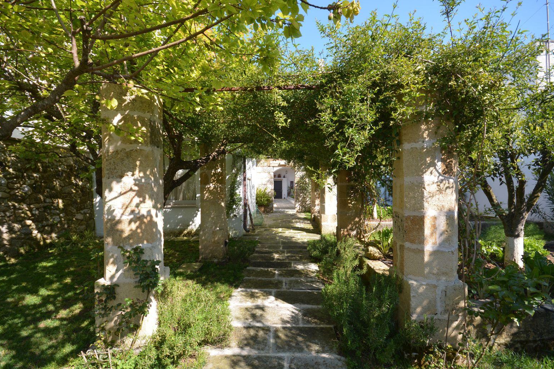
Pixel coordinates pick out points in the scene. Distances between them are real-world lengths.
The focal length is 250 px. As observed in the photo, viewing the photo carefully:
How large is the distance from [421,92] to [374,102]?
17.1 inches

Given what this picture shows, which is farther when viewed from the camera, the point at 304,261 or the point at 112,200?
the point at 304,261

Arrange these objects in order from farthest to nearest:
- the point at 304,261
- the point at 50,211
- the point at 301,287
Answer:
the point at 50,211 > the point at 304,261 > the point at 301,287

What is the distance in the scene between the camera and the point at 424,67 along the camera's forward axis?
2332mm

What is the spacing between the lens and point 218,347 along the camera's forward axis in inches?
101

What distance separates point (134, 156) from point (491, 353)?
384cm

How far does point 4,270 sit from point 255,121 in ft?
18.4

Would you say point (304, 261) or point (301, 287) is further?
point (304, 261)

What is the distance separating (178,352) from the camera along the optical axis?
7.44ft

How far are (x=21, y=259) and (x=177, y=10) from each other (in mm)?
6603

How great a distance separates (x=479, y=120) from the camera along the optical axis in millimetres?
2308

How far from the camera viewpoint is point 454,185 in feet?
8.15

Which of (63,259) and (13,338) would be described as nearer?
(13,338)

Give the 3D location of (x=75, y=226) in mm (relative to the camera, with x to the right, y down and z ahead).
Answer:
(-5614, 1181, 7038)

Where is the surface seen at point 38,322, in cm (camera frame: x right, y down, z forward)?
(-297, 172, 314)

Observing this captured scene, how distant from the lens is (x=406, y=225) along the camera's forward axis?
2.57 m

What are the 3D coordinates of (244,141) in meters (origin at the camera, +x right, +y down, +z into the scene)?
(-0.60, -0.80, 4.70)

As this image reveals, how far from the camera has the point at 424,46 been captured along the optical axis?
2.36 m

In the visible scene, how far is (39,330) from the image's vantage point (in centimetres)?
299

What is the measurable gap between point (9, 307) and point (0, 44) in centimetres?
336

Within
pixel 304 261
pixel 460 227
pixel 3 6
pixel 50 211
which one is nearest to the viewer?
pixel 3 6

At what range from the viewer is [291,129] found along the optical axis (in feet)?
12.6

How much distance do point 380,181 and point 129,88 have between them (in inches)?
123
